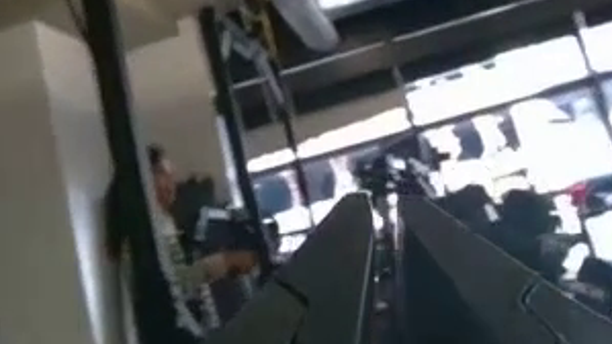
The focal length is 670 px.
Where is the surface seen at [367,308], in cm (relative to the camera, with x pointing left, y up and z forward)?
(-0.7, -1.5, 7.4)

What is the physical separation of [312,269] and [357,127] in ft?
14.960

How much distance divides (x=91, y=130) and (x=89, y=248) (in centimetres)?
82.3

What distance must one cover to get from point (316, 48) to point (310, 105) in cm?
42.2

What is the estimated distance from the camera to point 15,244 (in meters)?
4.050

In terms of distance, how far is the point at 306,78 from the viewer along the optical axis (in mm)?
4703

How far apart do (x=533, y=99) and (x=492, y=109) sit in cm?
27.9

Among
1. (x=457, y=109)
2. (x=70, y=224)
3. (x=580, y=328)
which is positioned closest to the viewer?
(x=580, y=328)

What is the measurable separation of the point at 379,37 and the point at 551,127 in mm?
1318

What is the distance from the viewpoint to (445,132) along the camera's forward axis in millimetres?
4502

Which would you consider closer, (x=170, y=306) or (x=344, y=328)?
(x=344, y=328)

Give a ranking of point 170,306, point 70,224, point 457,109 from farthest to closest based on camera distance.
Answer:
point 457,109, point 70,224, point 170,306

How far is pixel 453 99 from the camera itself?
177.14 inches

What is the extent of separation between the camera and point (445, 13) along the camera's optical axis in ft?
14.880

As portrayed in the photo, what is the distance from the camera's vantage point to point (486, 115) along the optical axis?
4448mm

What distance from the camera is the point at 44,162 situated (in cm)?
407.3

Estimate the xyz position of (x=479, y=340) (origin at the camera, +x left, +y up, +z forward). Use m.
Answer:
(-0.018, -0.017, 0.069)

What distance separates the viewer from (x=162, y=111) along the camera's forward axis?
4518 mm

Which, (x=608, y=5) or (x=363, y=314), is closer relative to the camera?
(x=363, y=314)

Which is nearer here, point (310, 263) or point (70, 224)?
point (310, 263)

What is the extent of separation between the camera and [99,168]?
4421mm

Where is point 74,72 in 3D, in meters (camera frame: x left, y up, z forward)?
(1.522, 0.663, 4.440)

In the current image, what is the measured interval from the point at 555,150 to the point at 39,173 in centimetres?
324.6
